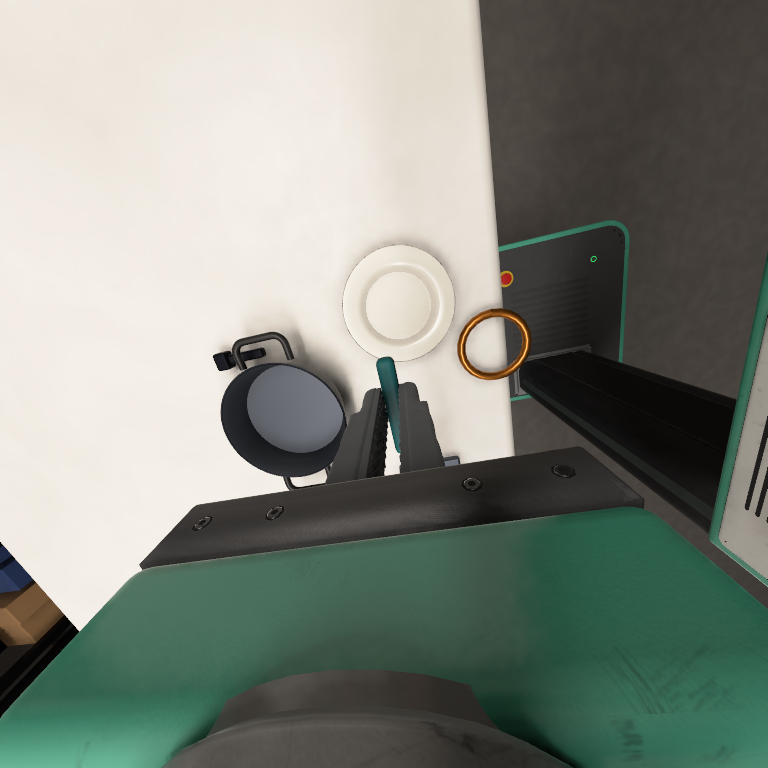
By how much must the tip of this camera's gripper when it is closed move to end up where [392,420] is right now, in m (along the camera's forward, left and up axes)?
(0.000, 0.001, -0.013)

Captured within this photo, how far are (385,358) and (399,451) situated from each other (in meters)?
0.07

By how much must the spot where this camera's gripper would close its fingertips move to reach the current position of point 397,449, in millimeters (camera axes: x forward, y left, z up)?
(8, -3, -35)

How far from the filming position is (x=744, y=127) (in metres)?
0.89

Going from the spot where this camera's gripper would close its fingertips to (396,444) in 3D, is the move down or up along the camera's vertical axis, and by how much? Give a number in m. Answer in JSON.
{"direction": "down", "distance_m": 0.031}

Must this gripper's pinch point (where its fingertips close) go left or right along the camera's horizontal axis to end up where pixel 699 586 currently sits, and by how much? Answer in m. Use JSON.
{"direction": "right", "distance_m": 0.036}

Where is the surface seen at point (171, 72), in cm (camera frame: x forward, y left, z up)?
(30.0, 23.6, 34.6)

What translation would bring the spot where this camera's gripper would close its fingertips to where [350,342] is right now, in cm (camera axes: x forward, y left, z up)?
(20.5, 5.5, 7.2)

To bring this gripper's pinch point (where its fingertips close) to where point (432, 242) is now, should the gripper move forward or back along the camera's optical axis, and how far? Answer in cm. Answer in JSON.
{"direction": "forward", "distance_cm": 15.9}

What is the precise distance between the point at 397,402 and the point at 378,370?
0.03 metres

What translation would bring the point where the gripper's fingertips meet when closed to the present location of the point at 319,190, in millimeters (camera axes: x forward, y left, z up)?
(145, 85, 249)

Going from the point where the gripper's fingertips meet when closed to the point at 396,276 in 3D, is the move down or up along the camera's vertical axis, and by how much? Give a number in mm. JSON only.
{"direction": "up", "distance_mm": 153}

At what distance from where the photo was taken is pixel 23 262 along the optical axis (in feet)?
1.22

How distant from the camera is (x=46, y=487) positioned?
1.645 feet

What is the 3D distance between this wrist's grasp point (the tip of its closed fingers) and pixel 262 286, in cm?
29.2

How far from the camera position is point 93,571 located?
57.1cm

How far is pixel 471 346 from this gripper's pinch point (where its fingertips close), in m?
0.24

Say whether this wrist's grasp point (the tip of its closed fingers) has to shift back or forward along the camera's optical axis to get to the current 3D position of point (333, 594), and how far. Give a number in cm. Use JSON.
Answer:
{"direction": "back", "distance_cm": 13.9}

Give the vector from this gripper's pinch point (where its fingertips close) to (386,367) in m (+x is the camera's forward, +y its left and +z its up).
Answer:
(-0.012, 0.005, 0.023)
